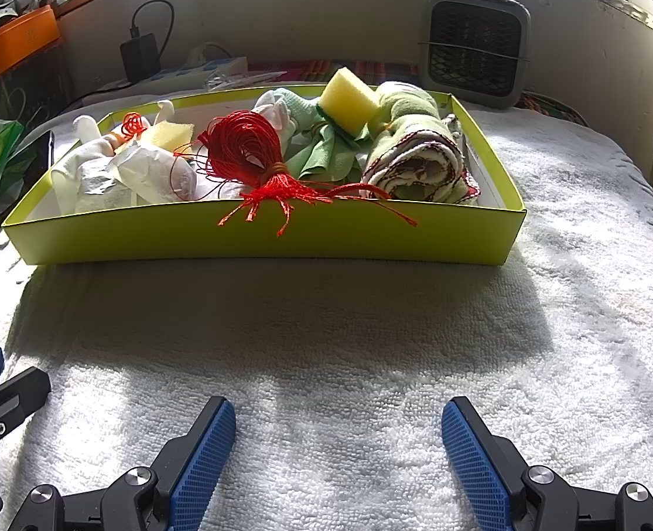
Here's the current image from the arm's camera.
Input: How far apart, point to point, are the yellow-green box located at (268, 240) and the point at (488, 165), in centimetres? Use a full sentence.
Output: A straight line from the yellow-green box located at (268, 240) to the point at (488, 165) would be 12.3 centimetres long.
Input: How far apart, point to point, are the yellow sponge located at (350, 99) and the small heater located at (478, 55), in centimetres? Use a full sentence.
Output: A straight line from the yellow sponge located at (350, 99) to the small heater located at (478, 55) would be 22.9 centimetres long.
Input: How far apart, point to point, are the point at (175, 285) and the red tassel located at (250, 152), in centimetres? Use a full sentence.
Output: A straight line from the point at (175, 285) to the red tassel located at (250, 152) would be 7.2 centimetres long.
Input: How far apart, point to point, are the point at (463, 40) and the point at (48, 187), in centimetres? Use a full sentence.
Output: A straight line from the point at (463, 40) to the point at (48, 187) would be 38.7 centimetres long.
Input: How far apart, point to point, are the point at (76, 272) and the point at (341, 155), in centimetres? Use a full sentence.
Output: A straight line from the point at (76, 272) to the point at (341, 155) would be 16.0 centimetres long.
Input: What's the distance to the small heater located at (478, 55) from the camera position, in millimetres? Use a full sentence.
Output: The depth of the small heater located at (478, 55) is 305 millimetres.
